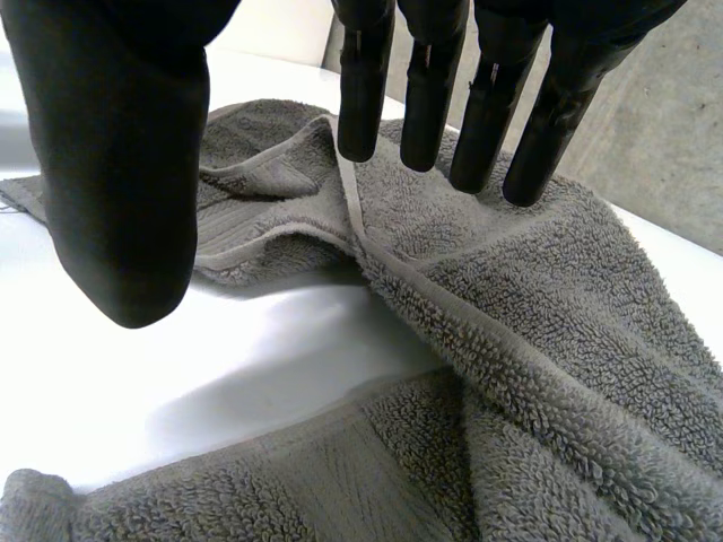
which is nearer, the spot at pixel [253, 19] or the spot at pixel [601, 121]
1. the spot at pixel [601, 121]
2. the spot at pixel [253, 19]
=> 1
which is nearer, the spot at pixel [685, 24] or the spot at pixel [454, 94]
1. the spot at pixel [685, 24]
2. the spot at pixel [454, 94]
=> 1
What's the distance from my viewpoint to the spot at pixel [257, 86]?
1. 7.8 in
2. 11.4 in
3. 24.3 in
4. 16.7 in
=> 3
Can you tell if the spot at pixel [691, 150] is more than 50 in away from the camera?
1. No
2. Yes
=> 1
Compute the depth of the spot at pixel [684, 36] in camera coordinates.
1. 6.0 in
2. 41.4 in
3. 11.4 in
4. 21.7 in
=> 4
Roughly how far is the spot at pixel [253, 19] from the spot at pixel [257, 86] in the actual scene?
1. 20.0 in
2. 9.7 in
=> 2
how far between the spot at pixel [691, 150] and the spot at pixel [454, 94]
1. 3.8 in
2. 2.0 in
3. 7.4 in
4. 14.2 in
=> 4
